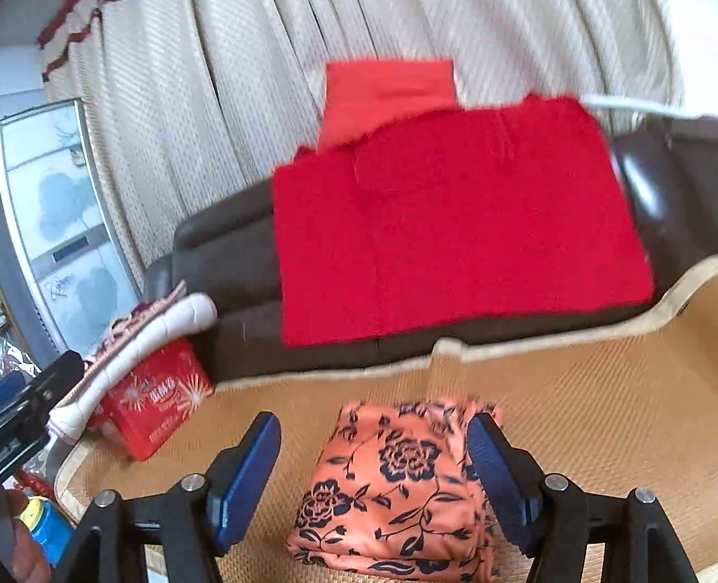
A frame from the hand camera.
lens-to-pixel (313, 83) distance ... 0.940 metres
pixel (103, 475) z distance from camera ... 0.533 metres
estimated 3D distance, the orange floral garment @ (397, 491) to the woven mat @ (606, 405) ... 0.337 metres
depth reading for the orange floral garment @ (397, 491) ... 0.311 metres
front-most of pixel (464, 527), the woven mat @ (606, 405) ... Pixel (464, 527)
